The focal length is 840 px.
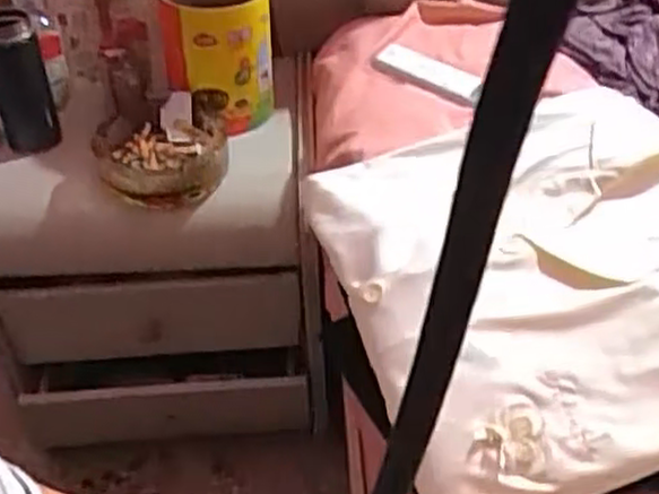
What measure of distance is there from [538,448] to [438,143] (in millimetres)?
299

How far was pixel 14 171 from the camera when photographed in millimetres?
1077

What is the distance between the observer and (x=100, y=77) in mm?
1201

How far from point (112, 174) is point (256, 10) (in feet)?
0.90

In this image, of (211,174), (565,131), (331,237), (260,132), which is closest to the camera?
(331,237)

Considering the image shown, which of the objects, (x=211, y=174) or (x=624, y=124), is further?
(x=211, y=174)

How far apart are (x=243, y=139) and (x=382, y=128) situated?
0.762 ft

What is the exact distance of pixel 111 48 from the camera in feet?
3.84

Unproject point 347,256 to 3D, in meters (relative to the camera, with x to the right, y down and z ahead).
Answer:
(0.014, 0.006, 0.613)

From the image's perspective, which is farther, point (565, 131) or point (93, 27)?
point (93, 27)

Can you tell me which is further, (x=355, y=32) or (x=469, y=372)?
(x=355, y=32)

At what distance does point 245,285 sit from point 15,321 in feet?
0.97

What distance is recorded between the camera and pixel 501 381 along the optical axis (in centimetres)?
52.2

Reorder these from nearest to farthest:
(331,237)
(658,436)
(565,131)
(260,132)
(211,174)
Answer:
(658,436)
(331,237)
(565,131)
(211,174)
(260,132)

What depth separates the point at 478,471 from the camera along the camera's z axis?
490 mm

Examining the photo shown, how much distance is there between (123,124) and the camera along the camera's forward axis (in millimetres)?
1161

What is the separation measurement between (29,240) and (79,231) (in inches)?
2.53

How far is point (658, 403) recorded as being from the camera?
50.8cm

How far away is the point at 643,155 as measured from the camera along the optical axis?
656 mm

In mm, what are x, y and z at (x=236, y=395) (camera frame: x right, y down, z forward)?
(-126, 203, 1178)

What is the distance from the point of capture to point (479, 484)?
1.590ft

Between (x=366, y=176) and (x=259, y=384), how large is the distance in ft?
1.83

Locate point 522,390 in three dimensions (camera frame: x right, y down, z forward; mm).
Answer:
(121, 89, 518)
